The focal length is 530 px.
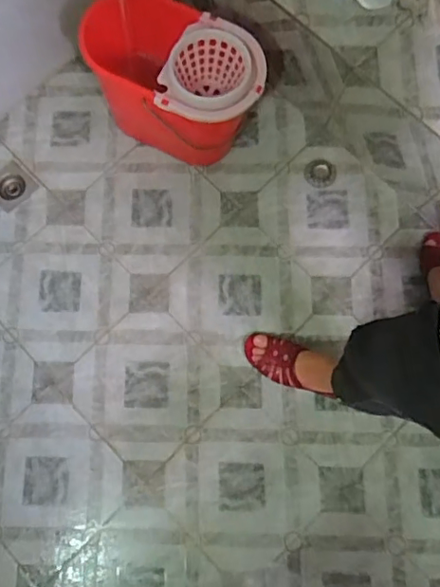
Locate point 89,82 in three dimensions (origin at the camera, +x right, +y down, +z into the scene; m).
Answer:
(-0.327, -0.527, 1.296)

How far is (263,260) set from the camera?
48.74 inches

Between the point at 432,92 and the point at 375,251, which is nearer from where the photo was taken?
the point at 432,92

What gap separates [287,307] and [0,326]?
0.647m

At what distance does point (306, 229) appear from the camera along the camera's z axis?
1256 mm

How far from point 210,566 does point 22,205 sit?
89.5cm

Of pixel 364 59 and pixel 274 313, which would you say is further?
pixel 274 313

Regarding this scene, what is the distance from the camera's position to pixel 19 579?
1.037 metres

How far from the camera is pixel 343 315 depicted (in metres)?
1.224

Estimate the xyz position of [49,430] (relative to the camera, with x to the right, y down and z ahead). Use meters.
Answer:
(-0.363, 0.290, 1.103)

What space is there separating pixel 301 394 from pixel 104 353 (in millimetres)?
431

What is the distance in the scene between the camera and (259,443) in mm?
1148

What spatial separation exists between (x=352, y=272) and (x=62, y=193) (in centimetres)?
69.6

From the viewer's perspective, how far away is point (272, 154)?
1.300 meters

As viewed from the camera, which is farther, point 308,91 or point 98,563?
point 308,91

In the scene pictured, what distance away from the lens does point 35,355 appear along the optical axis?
1148 millimetres

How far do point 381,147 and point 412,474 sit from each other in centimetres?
68.7

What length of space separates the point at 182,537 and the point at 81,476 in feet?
0.793

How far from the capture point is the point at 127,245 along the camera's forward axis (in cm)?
122.1

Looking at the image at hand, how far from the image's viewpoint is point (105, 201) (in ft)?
4.100

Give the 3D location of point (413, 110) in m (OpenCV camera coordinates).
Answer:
(0.365, -0.350, 1.062)
